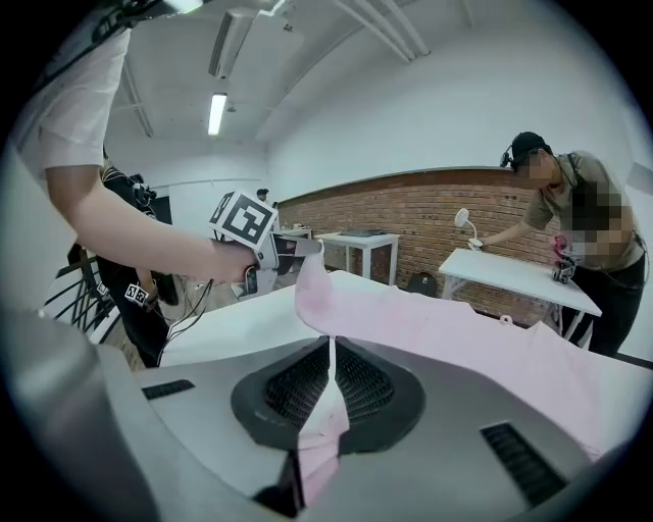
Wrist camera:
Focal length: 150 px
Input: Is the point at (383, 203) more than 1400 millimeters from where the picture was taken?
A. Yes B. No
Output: A.
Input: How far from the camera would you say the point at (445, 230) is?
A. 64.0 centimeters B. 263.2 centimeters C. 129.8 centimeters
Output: C.
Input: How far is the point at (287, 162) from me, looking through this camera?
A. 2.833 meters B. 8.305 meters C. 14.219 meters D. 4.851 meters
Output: A.
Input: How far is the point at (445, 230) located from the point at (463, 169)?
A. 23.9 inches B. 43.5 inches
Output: A.
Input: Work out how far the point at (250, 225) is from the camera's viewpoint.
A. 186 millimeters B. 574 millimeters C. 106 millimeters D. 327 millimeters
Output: A.
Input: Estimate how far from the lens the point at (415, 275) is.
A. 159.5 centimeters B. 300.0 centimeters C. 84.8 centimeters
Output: A.
